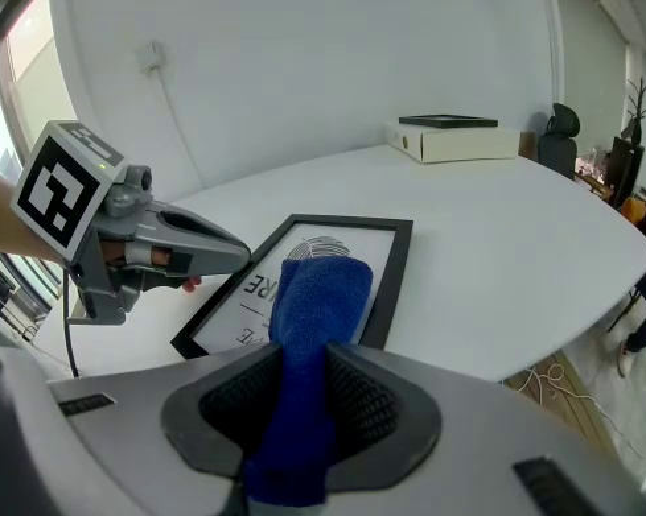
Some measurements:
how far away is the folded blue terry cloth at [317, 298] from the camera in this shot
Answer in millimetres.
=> 115 mm
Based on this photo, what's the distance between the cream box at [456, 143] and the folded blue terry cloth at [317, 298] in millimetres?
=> 403 mm
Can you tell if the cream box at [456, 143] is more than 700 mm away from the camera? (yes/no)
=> no
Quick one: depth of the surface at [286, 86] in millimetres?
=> 467 mm
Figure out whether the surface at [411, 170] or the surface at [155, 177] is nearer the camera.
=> the surface at [411, 170]
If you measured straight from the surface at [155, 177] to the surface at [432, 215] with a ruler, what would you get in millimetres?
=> 830 mm
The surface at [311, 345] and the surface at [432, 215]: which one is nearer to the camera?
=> the surface at [311, 345]
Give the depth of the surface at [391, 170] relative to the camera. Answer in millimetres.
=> 354 mm
